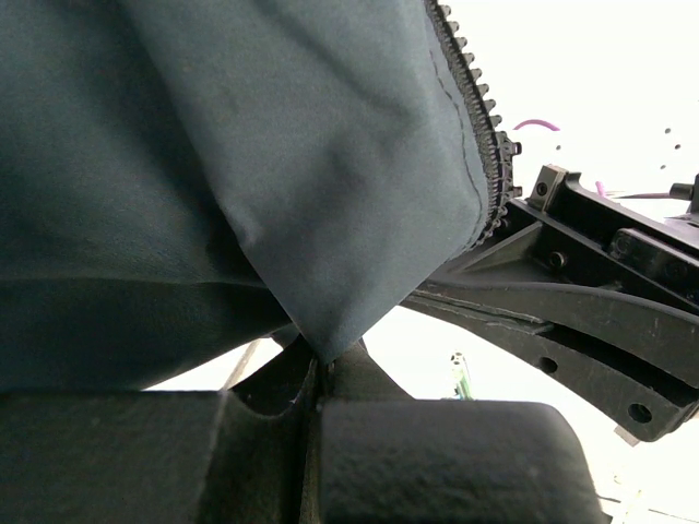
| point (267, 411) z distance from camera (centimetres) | 6.5 |
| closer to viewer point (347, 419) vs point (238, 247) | point (347, 419) |
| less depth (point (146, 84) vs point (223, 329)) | point (146, 84) |
